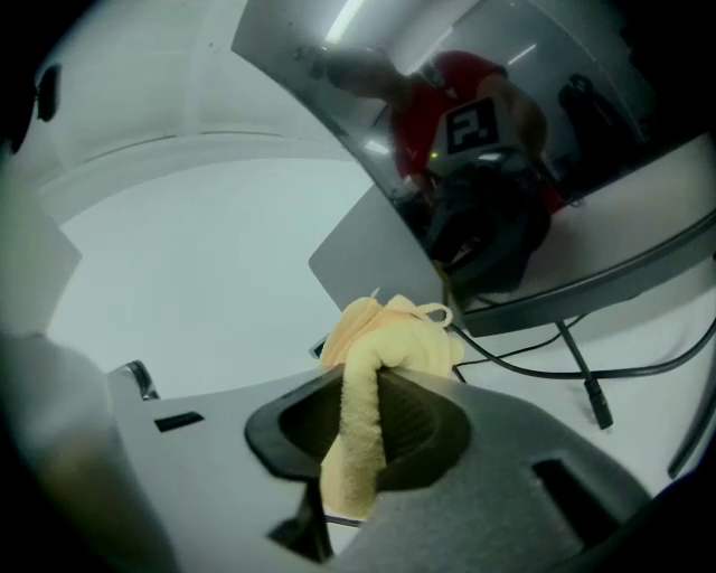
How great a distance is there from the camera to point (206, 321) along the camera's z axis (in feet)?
2.50

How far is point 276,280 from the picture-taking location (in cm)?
110.4

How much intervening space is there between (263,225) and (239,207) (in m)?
0.26

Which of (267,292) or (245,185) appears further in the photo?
(245,185)

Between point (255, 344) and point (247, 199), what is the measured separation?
117.7 cm

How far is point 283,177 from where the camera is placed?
157.4 cm

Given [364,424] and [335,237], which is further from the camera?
[335,237]

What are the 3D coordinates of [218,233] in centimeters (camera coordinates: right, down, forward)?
(-99.6, -34.2, 97.4)

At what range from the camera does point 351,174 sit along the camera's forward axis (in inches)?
98.68

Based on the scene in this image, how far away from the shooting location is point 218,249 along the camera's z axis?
37.08 inches

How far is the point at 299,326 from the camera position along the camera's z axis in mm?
1057

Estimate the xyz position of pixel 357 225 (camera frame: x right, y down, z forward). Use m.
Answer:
(-0.002, -0.092, 0.270)

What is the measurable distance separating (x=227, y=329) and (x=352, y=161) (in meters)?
3.58

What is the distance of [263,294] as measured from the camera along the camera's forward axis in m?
1.01

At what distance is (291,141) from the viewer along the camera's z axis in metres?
2.22

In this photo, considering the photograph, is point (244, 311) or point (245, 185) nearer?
point (244, 311)

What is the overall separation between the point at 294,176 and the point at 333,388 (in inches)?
85.09
